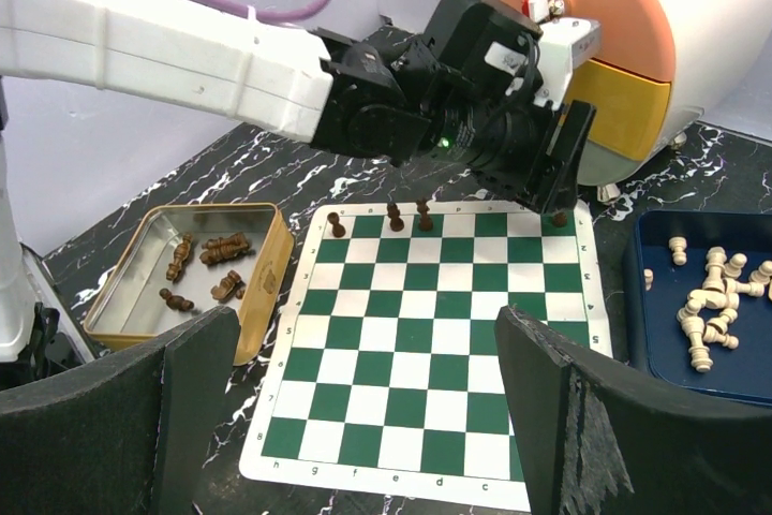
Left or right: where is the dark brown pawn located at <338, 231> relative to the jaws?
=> left
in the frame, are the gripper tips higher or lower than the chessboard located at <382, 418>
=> higher
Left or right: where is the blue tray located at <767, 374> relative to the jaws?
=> right
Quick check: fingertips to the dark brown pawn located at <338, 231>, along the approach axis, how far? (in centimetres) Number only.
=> 31.2
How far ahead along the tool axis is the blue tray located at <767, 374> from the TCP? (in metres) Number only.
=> 0.089
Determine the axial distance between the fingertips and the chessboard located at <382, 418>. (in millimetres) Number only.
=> 81
